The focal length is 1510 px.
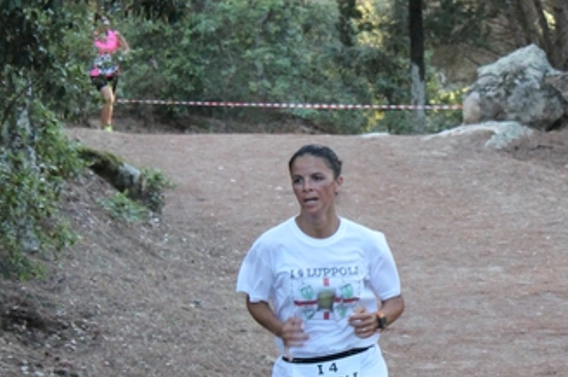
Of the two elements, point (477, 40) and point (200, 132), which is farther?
point (477, 40)

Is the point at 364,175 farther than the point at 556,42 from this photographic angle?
No

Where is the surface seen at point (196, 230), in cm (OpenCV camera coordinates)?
(-99, 48, 1709)

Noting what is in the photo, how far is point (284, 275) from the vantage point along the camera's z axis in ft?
17.9

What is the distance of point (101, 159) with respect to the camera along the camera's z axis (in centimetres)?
1709

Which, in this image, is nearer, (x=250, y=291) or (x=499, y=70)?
(x=250, y=291)

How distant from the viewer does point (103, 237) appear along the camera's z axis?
14726mm

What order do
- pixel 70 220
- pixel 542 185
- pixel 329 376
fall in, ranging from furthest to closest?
pixel 542 185, pixel 70 220, pixel 329 376

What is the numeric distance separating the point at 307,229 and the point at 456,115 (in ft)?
92.9

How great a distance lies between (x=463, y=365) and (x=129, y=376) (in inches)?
108

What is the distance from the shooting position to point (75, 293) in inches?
482

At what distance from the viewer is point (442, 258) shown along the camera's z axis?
16244 mm

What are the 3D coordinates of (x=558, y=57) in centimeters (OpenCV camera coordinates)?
(795, -379, 4338)

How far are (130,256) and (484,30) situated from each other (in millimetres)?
26980

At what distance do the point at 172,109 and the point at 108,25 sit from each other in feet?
68.9

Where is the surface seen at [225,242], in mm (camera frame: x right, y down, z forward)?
(-637, 602, 16642)

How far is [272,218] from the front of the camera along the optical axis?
18124 mm

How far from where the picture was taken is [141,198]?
17.2m

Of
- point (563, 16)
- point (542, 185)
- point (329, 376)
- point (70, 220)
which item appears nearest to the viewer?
point (329, 376)

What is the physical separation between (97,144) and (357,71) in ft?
54.0

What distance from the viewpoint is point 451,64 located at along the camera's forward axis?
4660 centimetres

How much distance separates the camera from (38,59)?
7.16m

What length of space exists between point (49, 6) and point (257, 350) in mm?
5371
